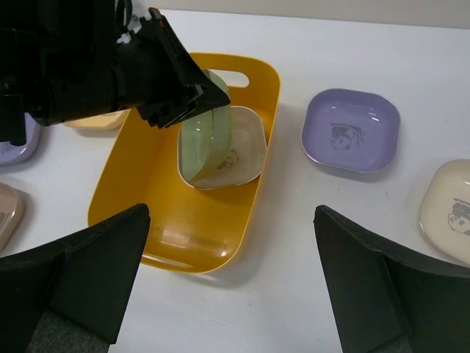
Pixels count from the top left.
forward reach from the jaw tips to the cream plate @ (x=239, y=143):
27.1 cm
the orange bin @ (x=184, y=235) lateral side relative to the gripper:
Left
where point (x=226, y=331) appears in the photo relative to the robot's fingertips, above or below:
Below
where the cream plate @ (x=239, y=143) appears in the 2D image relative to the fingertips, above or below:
Above
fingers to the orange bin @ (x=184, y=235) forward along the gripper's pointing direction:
13.5 cm
